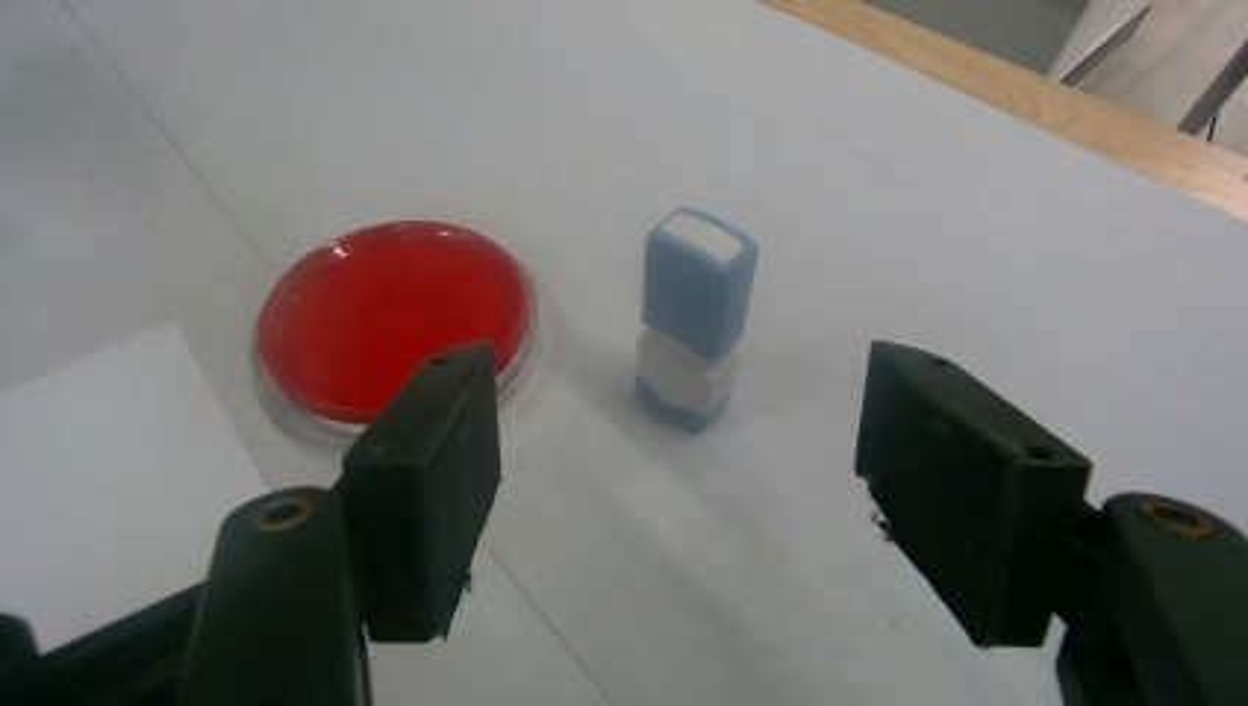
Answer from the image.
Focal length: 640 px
[request] I need the width of the small white-and-blue block @ (699, 254). Give it in cm.
[reply] roughly 2.4 centimeters
[request] What depth would a depth sensor at the camera report for the small white-and-blue block @ (699, 254) in cm?
[reply] roughly 13.9 centimeters
